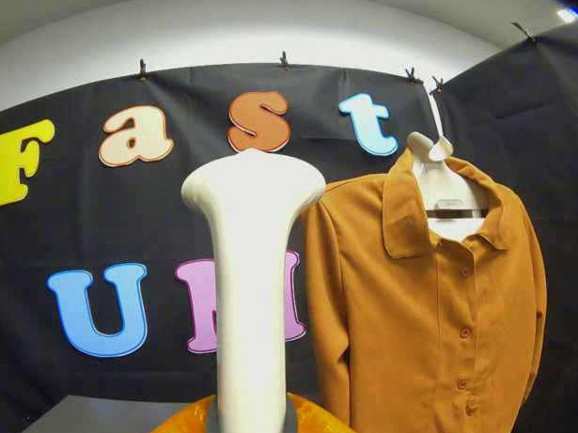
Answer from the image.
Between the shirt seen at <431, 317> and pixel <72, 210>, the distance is 93.9 cm.
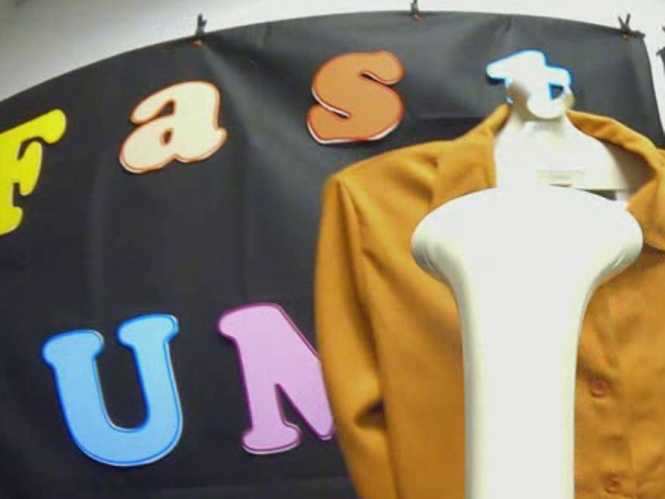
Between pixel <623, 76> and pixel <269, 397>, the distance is 125.0 cm.
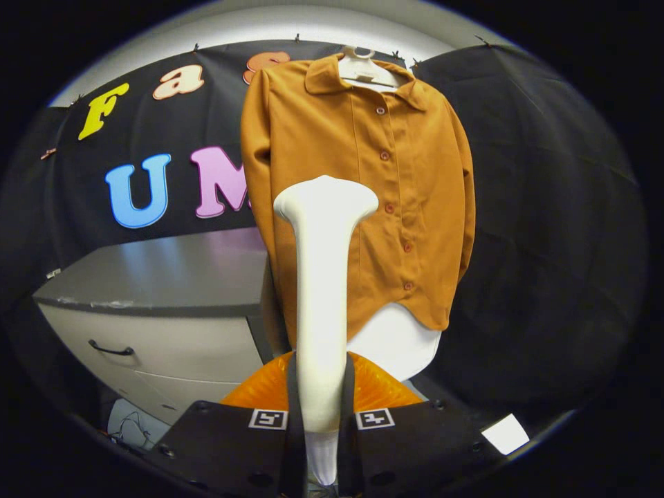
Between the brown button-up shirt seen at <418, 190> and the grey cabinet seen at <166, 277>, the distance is 43.5 cm.
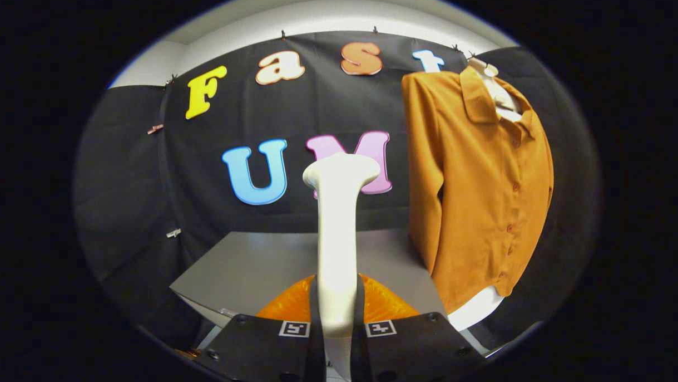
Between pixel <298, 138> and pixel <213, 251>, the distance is 59.0 cm.
